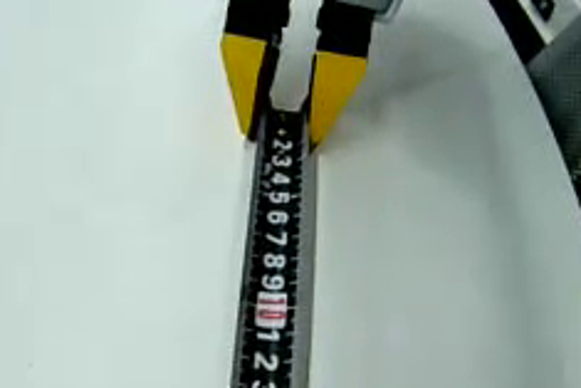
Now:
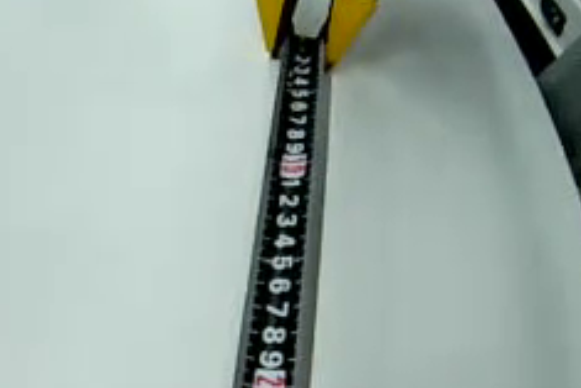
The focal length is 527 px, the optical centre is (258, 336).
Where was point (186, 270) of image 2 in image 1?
[177, 272]
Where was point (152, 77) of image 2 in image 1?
[138, 79]
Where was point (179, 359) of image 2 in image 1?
[172, 362]
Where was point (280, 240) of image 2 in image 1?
[270, 240]
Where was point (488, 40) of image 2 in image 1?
[476, 29]
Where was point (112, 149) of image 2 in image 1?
[100, 153]
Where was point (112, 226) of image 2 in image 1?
[102, 230]
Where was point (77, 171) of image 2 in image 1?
[67, 176]
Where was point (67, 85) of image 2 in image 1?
[55, 89]
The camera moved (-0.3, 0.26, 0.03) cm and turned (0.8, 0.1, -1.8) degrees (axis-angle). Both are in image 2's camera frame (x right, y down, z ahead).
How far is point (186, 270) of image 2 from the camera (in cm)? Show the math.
Same point in image 1: (177, 272)
Lens distortion: small
With the camera's turn undone = (177, 272) rotated by (-0.8, -0.1, 1.8) degrees = (178, 277)
Disparity in x = 178 − 186 = -8 px, too small to triangulate
Estimated depth ≈ 20.2 cm
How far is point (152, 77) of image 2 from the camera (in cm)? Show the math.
Same point in image 1: (138, 79)
Lens distortion: too large to triangulate
Estimated depth ≈ 25.6 cm
